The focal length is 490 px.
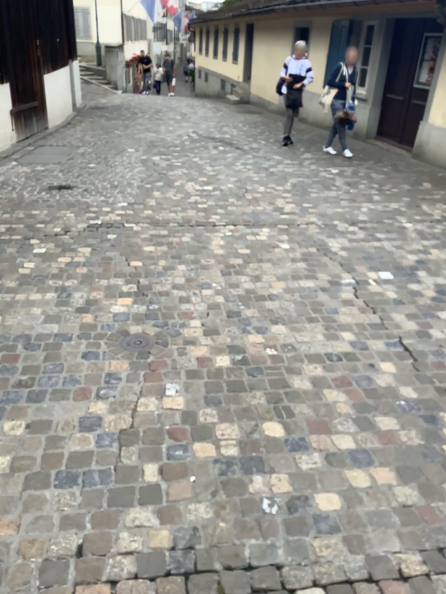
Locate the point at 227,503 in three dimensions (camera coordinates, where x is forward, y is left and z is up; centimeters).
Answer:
(176, -2, -77)

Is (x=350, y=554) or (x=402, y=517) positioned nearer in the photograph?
(x=350, y=554)

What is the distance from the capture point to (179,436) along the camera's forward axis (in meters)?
2.05

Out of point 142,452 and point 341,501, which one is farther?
point 142,452

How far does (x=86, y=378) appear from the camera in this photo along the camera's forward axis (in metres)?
2.37

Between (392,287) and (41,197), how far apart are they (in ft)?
11.6

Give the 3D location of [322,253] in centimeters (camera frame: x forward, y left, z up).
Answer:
(401, -83, 31)

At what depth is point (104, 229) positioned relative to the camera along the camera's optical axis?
4.23m

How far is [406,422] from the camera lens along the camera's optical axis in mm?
2225

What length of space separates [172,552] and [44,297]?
6.49ft

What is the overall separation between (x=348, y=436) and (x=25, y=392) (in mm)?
1476

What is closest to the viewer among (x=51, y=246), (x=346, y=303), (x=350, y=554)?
(x=350, y=554)

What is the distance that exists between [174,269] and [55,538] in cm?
224

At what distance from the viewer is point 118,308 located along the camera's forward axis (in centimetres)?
300

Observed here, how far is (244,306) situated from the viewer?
3113mm

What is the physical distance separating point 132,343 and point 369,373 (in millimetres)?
1279

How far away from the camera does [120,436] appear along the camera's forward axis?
203 cm

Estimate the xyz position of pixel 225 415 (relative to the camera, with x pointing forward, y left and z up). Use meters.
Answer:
(2.19, -0.01, -0.56)

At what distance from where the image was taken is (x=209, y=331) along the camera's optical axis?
2.81 m

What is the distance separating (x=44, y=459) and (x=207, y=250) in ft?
7.66

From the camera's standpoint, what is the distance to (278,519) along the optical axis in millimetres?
1709

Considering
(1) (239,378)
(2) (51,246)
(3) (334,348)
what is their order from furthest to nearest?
(2) (51,246), (3) (334,348), (1) (239,378)

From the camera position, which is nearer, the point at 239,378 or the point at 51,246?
the point at 239,378
